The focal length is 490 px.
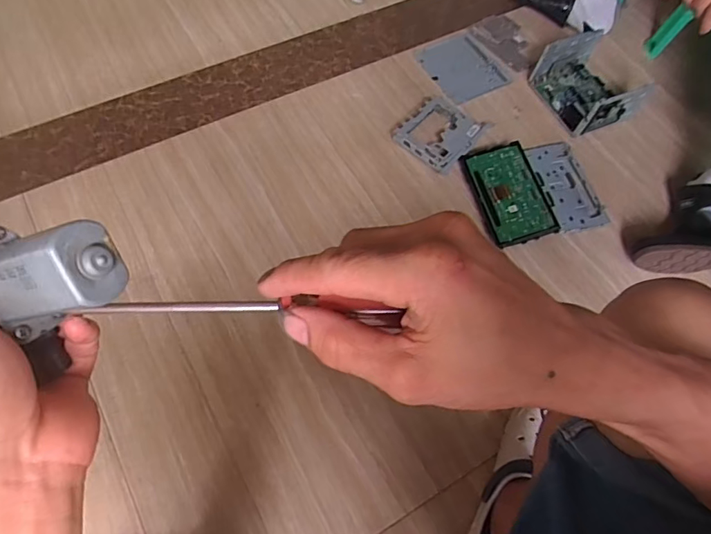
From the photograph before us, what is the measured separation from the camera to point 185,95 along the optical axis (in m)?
0.987

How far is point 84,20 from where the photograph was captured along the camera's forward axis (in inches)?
41.92

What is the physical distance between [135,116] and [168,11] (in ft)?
0.984

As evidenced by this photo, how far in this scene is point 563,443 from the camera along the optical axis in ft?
1.258

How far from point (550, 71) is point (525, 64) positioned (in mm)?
58

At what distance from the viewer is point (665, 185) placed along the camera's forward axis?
87.5cm

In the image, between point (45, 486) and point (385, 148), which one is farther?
point (385, 148)

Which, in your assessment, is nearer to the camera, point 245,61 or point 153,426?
point 153,426

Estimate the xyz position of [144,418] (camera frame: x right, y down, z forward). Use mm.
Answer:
(-313, 224, 725)

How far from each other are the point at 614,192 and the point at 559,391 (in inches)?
33.10

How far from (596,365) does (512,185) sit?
2.335ft

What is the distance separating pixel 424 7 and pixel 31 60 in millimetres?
846

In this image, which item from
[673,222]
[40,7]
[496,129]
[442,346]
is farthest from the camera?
[40,7]

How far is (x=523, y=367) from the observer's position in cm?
20.8

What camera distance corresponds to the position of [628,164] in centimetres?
94.0

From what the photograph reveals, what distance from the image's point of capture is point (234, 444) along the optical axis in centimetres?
71.7

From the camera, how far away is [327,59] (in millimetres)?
1044

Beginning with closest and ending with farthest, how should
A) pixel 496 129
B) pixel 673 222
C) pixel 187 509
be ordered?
pixel 187 509 → pixel 673 222 → pixel 496 129

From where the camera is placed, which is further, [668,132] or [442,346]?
[668,132]

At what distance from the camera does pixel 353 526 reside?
2.227 ft

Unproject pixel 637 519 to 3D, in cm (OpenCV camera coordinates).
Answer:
(19.1, 17.2, 33.2)

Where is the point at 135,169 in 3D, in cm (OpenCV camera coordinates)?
(-41.2, -18.2, 91.5)

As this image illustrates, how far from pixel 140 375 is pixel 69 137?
50.0 centimetres
